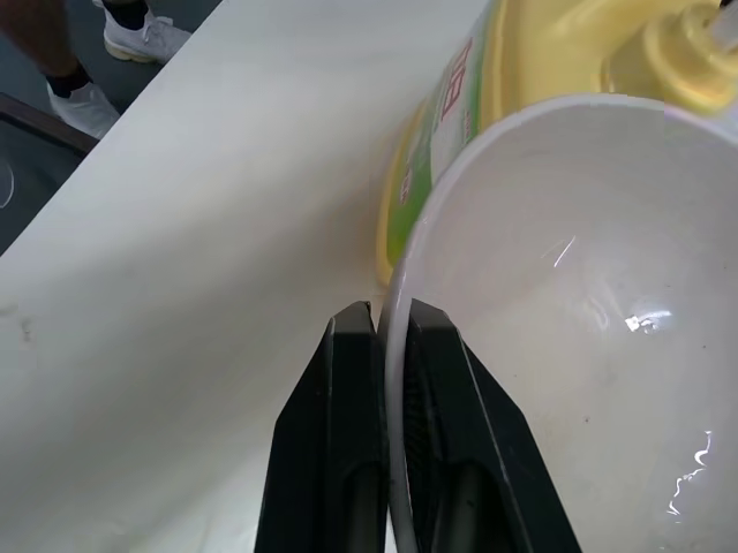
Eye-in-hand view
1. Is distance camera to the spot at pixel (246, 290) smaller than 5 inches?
No
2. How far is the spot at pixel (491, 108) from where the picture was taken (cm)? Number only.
15.8
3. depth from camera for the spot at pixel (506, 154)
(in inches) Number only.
4.1
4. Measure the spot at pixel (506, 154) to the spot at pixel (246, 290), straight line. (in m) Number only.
0.177
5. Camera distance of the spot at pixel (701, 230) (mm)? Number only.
129
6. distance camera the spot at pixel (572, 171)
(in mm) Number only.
119
